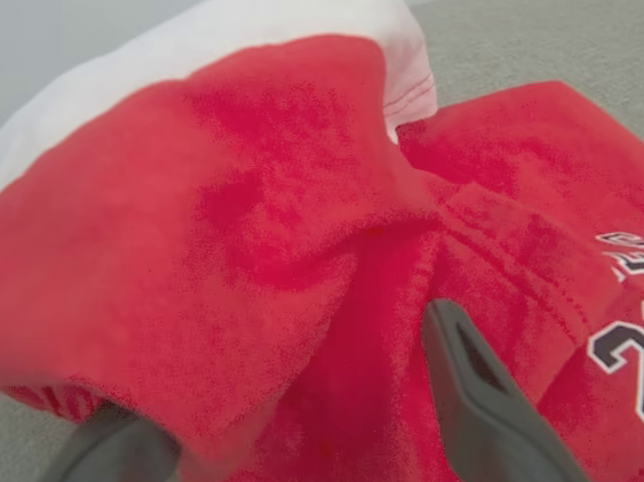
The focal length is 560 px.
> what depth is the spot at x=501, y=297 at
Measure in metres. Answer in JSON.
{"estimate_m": 0.142}
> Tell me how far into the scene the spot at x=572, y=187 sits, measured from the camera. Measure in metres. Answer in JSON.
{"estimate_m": 0.193}
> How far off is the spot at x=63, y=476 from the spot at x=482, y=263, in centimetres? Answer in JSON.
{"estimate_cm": 11.1}
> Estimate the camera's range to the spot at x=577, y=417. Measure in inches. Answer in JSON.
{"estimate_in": 5.2}
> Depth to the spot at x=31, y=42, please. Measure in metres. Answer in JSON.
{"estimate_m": 0.537}
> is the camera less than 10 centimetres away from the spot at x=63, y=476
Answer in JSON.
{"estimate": true}
